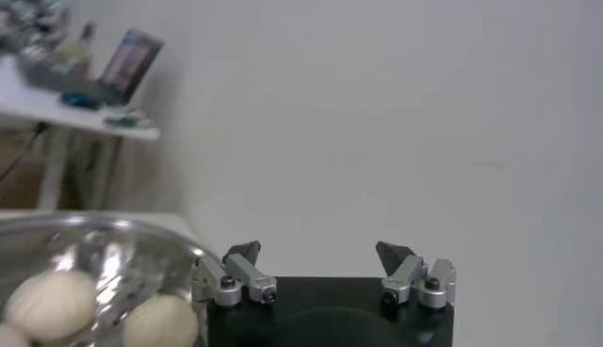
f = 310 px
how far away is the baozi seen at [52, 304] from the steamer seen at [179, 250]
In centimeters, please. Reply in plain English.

Taking depth into account, the steamer seen at [179, 250] and the baozi seen at [52, 304] are 14.1 cm apart.

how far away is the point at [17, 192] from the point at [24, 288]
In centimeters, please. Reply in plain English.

Taking depth into account, the point at [24, 288] and the point at [17, 192] are 159.9 cm apart.

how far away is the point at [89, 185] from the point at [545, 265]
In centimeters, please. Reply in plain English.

Taking depth into account, the point at [545, 265] and the point at [89, 185] are 185.7 cm apart.

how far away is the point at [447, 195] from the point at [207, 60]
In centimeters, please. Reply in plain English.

Taking depth into account, the point at [207, 60] and the point at [447, 195] are 83.8 cm apart.

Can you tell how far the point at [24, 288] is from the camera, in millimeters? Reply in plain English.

From where the picture was taken, the point at [24, 288] is about 312 mm away.

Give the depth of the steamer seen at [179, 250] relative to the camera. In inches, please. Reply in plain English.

Measured from the camera, the steamer seen at [179, 250] is 16.4 in away.

